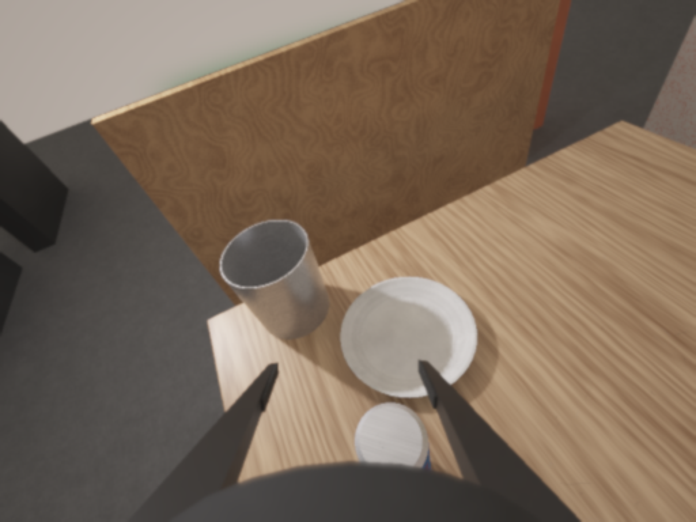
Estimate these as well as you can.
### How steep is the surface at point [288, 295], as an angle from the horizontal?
around 89°

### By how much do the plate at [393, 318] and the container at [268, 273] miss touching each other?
around 0.033m

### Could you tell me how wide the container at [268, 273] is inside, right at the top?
around 0.107m

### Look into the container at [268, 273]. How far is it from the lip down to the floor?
around 0.118m

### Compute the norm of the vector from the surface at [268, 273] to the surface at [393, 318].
around 0.194m

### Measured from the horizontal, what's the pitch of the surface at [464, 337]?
around 27°

